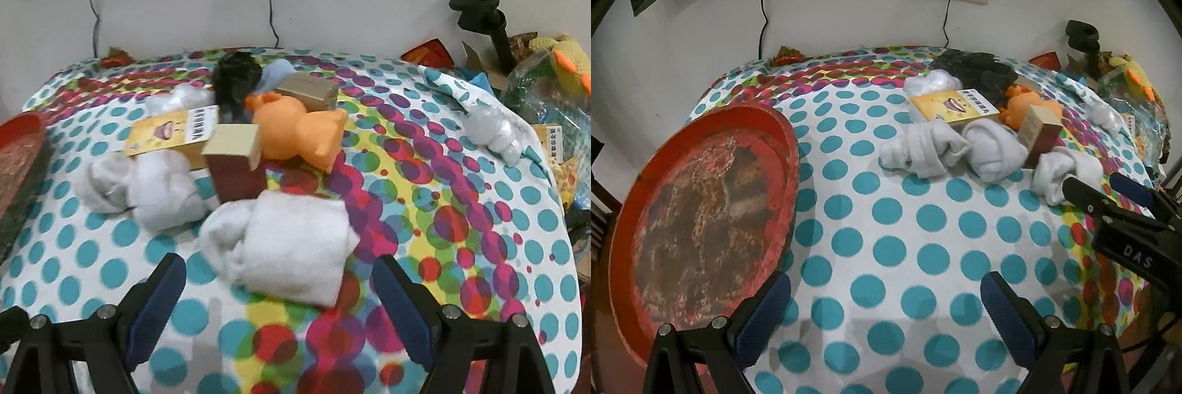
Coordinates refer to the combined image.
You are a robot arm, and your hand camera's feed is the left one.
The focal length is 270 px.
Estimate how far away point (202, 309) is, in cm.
14.4
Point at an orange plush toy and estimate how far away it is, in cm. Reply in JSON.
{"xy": [300, 131], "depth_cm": 19.2}
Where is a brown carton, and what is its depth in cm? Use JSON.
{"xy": [307, 92], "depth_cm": 21.7}
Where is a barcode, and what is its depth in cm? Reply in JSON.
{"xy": [200, 123], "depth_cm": 21.8}
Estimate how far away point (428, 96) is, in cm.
29.9
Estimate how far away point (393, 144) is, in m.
0.235
